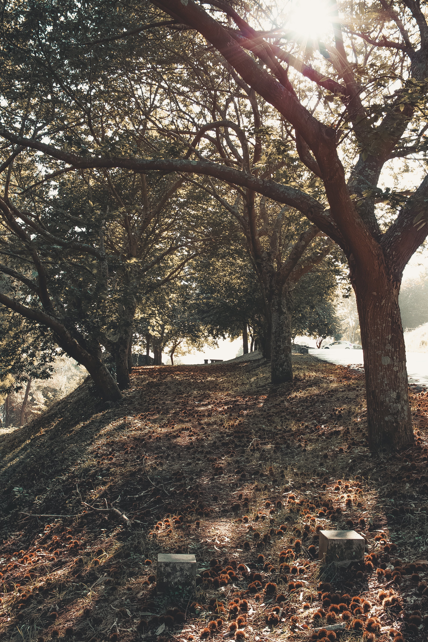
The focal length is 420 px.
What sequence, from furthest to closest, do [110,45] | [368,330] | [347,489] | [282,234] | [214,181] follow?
[282,234]
[214,181]
[110,45]
[368,330]
[347,489]

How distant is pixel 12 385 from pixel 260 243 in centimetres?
874

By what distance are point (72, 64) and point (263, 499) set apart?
30.3 ft

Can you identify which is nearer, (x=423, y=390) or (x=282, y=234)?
(x=423, y=390)

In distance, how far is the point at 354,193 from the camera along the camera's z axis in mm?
6338

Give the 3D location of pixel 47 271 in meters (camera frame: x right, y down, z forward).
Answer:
(-4.40, -1.31, 11.12)

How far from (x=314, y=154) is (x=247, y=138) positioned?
6269mm

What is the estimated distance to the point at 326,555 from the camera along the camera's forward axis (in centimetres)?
347

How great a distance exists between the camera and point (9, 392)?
1124cm

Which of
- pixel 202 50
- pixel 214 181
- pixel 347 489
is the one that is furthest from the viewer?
pixel 214 181

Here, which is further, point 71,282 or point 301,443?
point 71,282

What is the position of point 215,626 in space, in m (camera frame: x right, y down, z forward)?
(0.01, 2.16, 2.93)

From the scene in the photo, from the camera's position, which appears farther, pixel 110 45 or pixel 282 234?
pixel 282 234

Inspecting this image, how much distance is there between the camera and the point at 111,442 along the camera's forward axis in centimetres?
854

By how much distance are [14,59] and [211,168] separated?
5.86m

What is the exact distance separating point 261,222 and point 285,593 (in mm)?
14705

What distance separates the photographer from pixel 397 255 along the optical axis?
19.5 feet

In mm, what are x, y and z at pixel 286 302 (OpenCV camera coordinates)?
(2261, -562, 13132)

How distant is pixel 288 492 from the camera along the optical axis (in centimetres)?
523

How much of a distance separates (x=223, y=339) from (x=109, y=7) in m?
25.2

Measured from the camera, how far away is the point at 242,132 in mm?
11735

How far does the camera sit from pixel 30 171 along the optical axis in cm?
1405

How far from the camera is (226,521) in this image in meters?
4.61
